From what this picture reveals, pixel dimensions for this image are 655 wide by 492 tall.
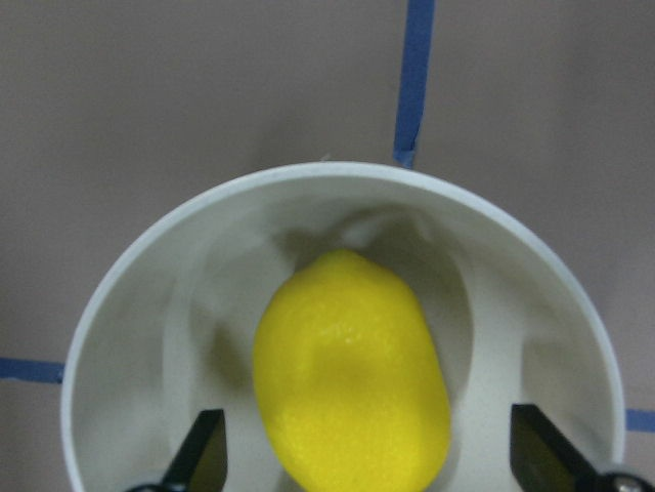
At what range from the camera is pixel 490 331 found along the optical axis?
190 millimetres

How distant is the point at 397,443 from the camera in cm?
14.3

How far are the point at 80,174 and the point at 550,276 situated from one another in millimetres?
176

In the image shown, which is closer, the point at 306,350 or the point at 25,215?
the point at 306,350

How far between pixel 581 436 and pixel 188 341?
134mm

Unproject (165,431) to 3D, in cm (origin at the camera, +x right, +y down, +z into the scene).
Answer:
(-5.7, 6.5, 16.6)

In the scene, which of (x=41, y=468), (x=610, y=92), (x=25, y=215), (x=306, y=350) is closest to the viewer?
(x=306, y=350)

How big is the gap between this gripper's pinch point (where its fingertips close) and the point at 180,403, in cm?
6.7

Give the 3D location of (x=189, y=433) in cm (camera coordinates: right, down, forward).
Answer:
(-3.8, 5.1, 13.0)

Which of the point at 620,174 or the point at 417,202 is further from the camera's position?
the point at 620,174

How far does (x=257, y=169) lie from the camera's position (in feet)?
0.62

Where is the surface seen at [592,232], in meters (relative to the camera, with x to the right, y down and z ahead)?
(0.102, -0.005, 0.185)

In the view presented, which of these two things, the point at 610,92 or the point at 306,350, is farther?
the point at 610,92

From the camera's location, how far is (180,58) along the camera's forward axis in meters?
0.18

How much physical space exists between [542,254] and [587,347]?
0.117 ft

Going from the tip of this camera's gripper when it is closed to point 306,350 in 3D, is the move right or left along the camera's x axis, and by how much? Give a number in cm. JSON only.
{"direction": "left", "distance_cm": 1.9}

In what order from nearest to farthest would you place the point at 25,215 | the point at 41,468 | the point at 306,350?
the point at 306,350, the point at 25,215, the point at 41,468

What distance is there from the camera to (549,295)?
13.8cm

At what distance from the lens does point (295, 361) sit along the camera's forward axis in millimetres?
143

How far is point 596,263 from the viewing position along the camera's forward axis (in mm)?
188

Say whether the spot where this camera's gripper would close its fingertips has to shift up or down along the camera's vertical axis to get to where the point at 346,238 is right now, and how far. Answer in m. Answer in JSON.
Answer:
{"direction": "up", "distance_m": 0.061}

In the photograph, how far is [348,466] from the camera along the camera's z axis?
14.5 cm

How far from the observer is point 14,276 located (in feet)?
0.66

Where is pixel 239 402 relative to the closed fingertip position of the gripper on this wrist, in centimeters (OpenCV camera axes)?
(-4.8, 0.6, 3.3)

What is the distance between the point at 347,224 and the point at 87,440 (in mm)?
108

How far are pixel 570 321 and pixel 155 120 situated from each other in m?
0.16

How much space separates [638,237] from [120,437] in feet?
0.66
